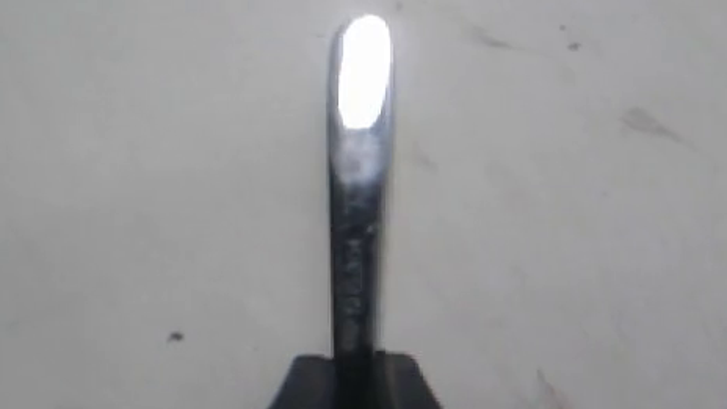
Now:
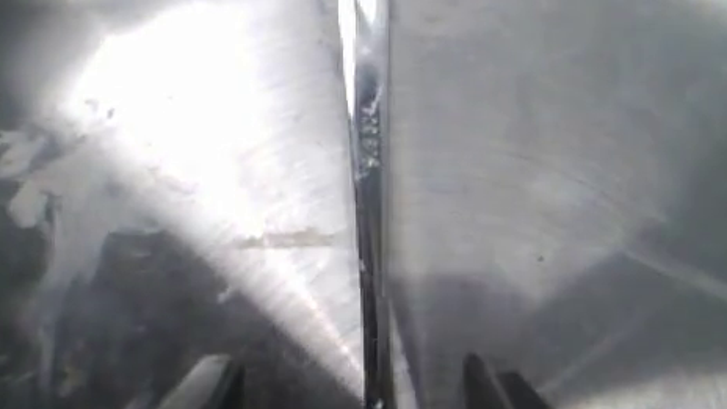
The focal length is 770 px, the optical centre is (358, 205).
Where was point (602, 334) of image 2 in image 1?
out of view
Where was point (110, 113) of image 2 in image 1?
out of view
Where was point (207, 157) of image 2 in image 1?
out of view
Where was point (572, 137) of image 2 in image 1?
out of view
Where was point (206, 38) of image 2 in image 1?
out of view
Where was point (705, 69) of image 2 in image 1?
out of view
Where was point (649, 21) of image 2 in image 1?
out of view
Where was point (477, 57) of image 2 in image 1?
out of view
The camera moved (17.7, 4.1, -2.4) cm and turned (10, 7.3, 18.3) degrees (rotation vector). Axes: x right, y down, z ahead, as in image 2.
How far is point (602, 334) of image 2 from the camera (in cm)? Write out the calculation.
Match in image 1: out of view, so can't triangulate
Depth by eye ≈ 15.0 cm
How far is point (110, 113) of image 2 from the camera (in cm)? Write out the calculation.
Match in image 1: out of view, so can't triangulate
Depth by eye ≈ 15.1 cm
